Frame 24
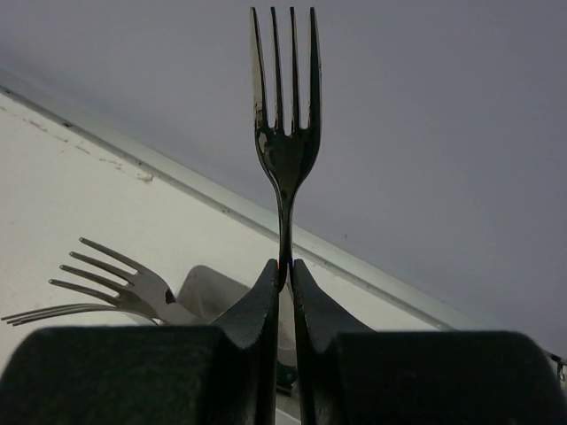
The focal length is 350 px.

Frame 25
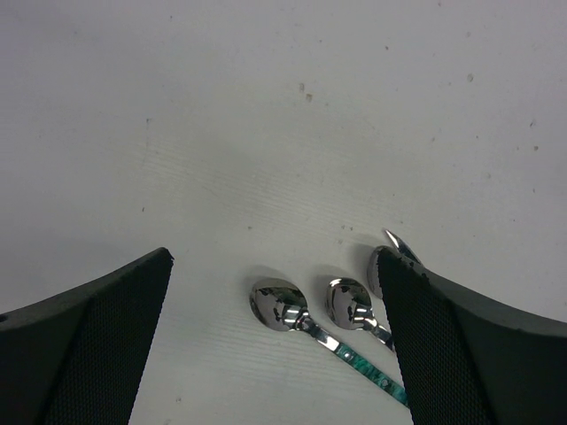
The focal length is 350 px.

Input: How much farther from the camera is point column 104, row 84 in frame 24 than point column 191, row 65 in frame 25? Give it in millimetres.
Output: 76
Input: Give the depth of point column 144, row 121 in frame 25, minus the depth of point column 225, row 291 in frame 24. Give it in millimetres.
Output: 79
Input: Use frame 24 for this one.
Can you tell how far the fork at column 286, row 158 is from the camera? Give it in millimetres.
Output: 130
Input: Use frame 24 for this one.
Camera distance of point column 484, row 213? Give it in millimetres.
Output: 267
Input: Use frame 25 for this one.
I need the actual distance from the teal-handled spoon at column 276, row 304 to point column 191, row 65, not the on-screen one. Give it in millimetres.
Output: 216
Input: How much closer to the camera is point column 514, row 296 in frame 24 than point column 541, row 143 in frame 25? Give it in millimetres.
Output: 59
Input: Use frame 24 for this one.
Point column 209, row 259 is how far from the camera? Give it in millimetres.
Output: 348
